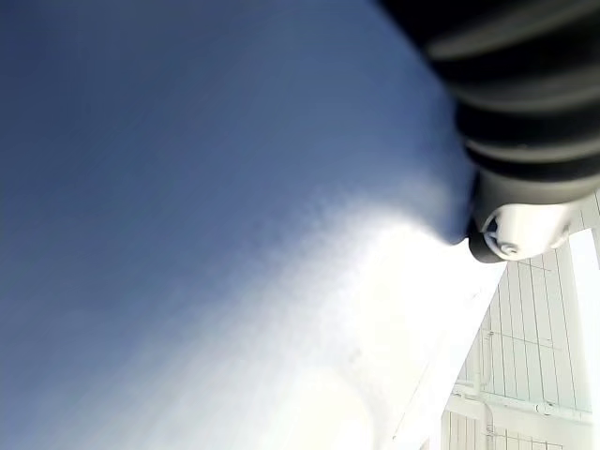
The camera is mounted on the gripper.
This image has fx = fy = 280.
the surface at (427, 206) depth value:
68 millimeters
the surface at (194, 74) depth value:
33 millimeters
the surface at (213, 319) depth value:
41 millimeters
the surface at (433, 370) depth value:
106 millimeters
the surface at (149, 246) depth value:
34 millimeters
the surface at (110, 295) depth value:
33 millimeters
